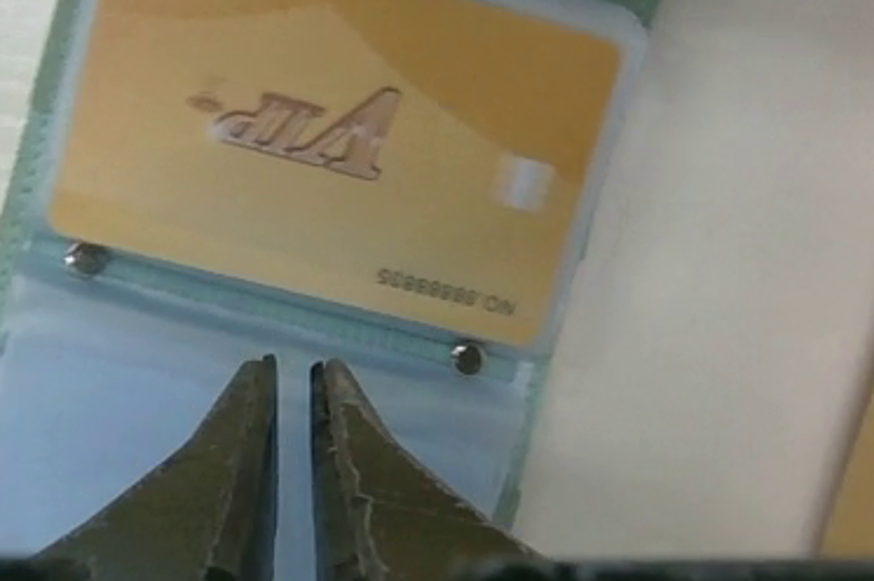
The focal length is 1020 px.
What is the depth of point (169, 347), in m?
0.175
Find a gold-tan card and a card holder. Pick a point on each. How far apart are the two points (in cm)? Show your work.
Gold-tan card: at (338, 130), depth ≈ 16.7 cm
Card holder: at (345, 50), depth ≈ 16.5 cm
Difference in the image plane ≈ 1.3 cm
Depth difference = 16.7 - 16.5 = 0.2 cm
Total distance = √(difference in the image plane² + depth difference²) = √(1.3² + 0.2²) = 1.3 cm
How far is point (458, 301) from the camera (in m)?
0.174
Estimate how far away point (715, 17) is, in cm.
19.2
